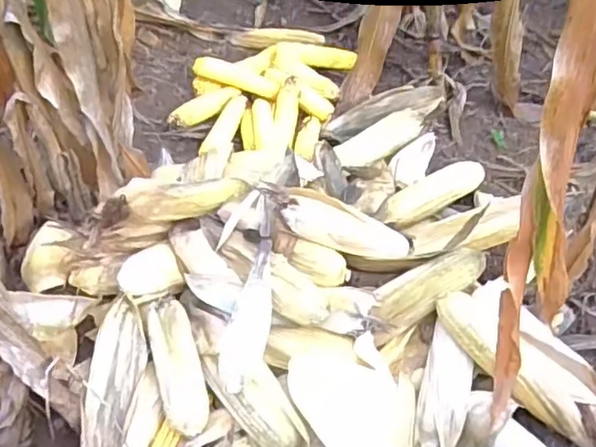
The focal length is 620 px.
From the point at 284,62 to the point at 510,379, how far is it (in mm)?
933

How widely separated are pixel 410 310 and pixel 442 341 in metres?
0.065

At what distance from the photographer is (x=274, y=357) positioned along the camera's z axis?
863 millimetres

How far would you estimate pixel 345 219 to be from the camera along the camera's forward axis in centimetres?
93.9

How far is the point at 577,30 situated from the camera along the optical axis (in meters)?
0.564

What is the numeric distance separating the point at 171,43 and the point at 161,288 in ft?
2.796

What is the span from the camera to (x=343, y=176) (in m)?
1.157

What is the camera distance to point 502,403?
32.72 inches

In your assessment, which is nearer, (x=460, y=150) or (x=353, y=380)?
(x=353, y=380)

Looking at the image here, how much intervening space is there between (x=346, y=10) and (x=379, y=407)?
3.861 ft

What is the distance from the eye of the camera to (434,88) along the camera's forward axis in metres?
1.345

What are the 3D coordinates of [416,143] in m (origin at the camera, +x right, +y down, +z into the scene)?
(0.241, -0.163, 1.255)

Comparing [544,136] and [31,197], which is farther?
[31,197]

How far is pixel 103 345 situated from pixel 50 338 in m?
0.091

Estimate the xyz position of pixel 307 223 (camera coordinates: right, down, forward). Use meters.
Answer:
(0.014, 0.001, 0.899)

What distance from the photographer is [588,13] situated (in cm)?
55.3

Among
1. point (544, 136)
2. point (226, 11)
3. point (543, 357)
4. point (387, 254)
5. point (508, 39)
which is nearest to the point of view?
point (544, 136)

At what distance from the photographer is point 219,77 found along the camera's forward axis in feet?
4.631

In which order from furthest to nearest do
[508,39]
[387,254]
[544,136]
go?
1. [508,39]
2. [387,254]
3. [544,136]

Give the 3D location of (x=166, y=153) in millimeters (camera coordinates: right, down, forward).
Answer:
(-263, -140, 1230)

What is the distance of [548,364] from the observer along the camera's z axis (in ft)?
2.755

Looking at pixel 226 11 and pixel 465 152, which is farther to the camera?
pixel 226 11

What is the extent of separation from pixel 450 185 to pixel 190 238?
1.588 feet
